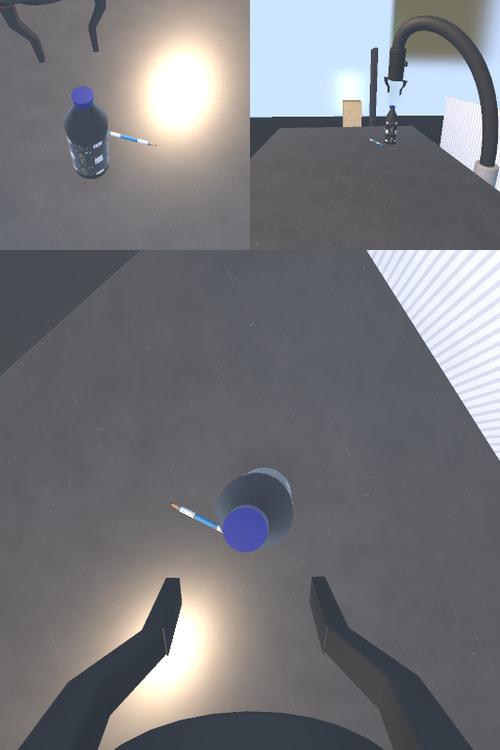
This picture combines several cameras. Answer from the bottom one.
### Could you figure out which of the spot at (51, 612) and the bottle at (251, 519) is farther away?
the spot at (51, 612)

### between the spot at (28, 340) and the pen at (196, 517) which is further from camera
the spot at (28, 340)

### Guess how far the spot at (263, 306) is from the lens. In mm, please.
about 382 mm

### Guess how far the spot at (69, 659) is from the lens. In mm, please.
about 482 mm

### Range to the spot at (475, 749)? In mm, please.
about 431 mm

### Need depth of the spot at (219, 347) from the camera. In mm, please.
about 394 mm

